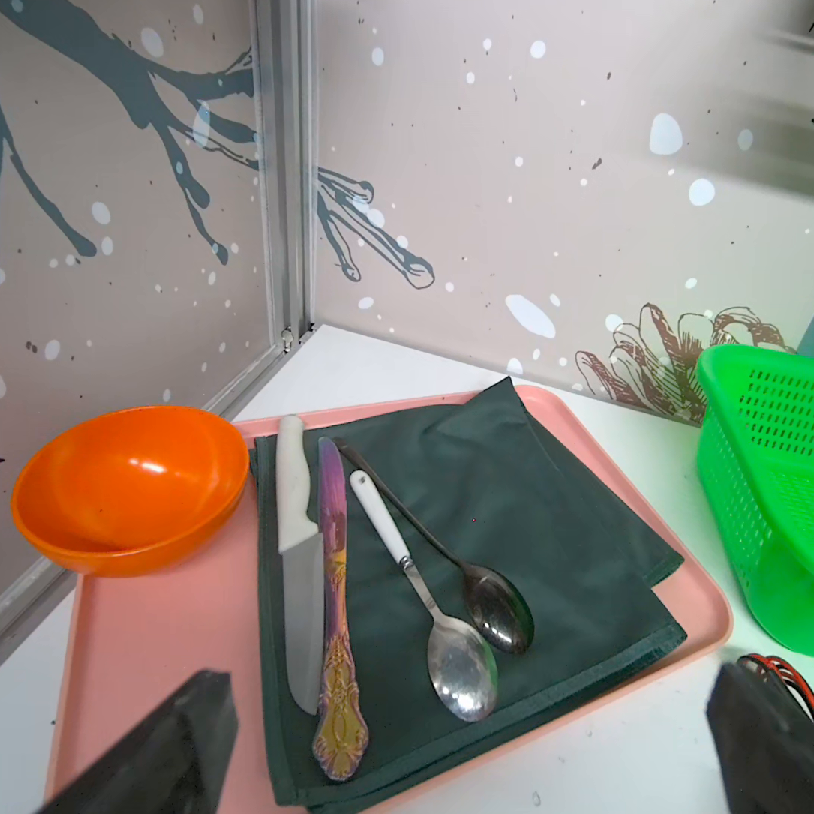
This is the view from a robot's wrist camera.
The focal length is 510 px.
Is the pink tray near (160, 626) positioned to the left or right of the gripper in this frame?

left

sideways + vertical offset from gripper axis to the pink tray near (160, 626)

left: 17.1 centimetres / down: 13.9 centimetres

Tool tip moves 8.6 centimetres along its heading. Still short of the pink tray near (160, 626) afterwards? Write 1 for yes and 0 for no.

1

